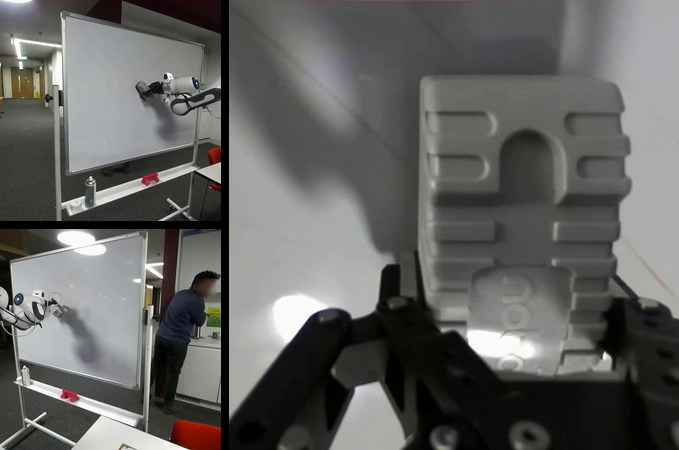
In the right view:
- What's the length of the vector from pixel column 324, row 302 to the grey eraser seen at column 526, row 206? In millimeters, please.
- Around 95 mm.
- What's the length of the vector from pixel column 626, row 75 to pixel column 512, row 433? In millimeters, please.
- Around 133 mm.
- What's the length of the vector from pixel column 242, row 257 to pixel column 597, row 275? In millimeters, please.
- Around 121 mm.
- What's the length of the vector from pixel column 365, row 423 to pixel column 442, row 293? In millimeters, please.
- Around 120 mm.
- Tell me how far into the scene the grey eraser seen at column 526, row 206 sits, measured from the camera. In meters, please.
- Depth: 0.123 m.
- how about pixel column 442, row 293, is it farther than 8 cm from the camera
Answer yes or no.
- Yes.
